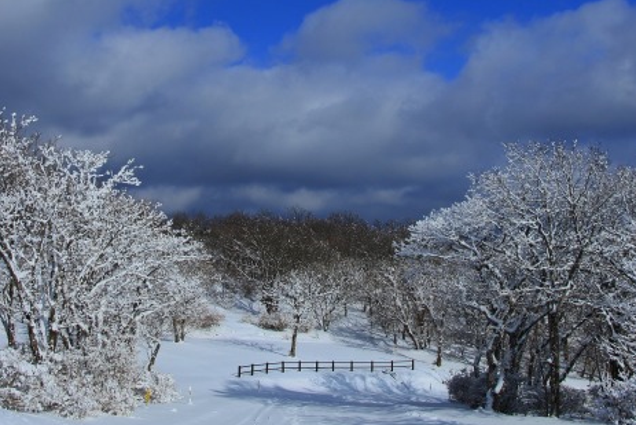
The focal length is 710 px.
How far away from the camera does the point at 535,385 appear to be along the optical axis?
29617 mm

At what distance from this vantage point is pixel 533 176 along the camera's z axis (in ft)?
91.8

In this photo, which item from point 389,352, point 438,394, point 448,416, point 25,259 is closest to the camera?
point 25,259

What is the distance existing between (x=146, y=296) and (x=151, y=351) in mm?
4834

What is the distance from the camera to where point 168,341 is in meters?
56.0

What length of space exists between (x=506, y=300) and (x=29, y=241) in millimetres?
17839

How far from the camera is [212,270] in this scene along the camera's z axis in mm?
75169

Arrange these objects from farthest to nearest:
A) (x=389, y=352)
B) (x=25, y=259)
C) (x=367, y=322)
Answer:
(x=367, y=322) → (x=389, y=352) → (x=25, y=259)

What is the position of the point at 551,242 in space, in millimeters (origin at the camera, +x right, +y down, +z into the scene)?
(8651, 1108, 26890)

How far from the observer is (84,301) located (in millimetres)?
20843

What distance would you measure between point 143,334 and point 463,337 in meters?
25.2

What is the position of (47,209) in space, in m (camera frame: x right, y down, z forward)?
(-7.71, -0.07, 19.89)

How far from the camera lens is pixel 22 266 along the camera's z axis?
20.3m

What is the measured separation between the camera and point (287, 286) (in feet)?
196

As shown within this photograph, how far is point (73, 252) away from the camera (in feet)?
70.2

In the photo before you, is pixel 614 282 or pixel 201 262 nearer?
pixel 614 282

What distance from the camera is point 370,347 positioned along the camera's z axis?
67.3 metres

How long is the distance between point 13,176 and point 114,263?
14.4 feet

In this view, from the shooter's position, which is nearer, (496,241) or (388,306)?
(496,241)

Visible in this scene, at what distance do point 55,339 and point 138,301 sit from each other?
334 inches

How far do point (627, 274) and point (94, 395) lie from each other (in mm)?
17361

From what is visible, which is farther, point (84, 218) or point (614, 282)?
point (614, 282)

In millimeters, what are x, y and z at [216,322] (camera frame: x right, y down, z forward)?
(-9118, 9829, 63654)
